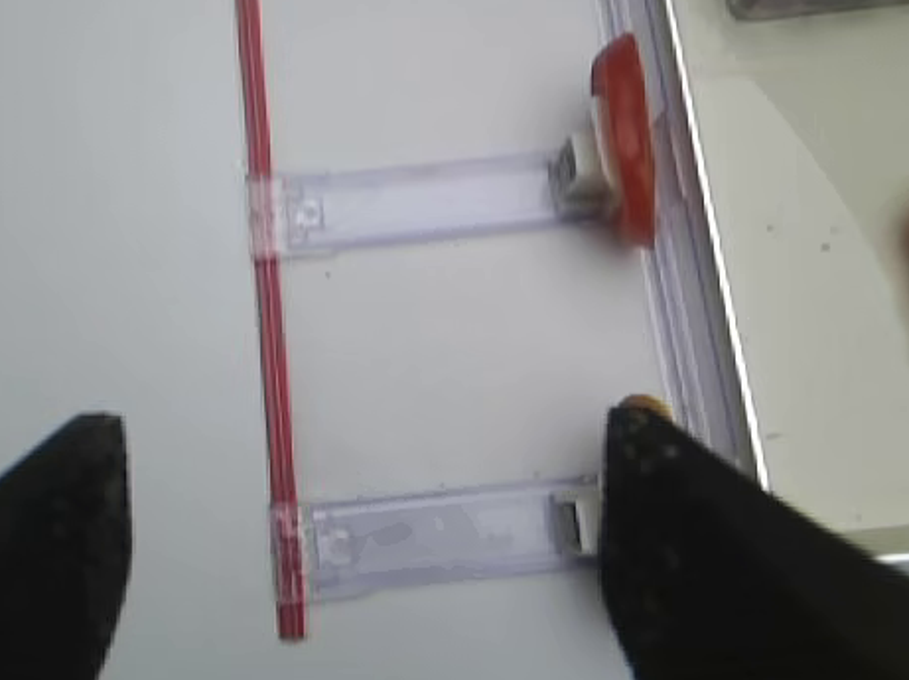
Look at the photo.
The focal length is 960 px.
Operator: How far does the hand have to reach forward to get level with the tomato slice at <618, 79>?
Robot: 0.261 m
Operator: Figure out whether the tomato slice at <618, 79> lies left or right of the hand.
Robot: Right
